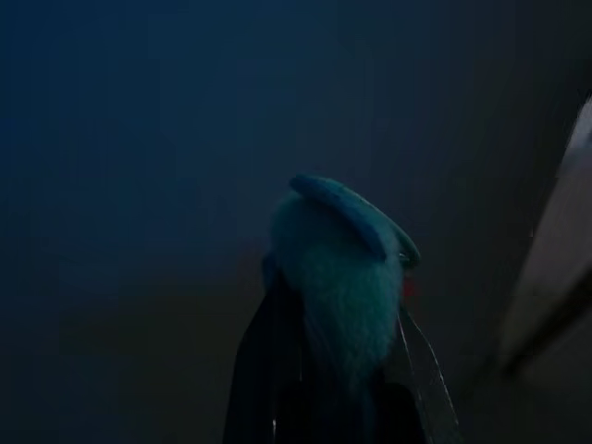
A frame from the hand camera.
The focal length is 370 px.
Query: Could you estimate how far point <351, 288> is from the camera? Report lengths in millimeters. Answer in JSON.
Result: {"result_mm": 72}
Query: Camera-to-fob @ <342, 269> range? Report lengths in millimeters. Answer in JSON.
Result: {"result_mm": 74}
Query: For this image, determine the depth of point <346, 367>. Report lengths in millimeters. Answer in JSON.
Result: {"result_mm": 68}
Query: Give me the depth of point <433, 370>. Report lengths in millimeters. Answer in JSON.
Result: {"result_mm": 70}
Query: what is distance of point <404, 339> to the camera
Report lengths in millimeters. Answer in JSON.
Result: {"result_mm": 73}
